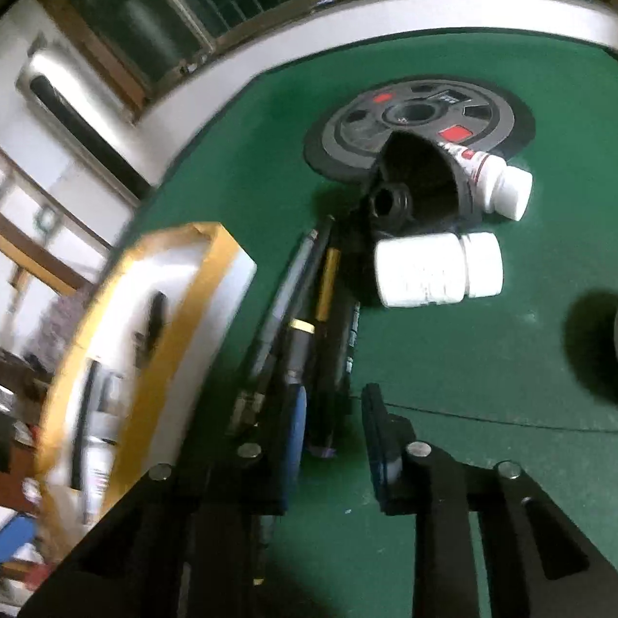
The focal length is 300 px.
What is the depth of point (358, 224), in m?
0.169
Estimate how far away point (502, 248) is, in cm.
14.4
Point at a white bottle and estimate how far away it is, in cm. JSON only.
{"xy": [437, 267], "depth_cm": 12.2}
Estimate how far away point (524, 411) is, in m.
0.106
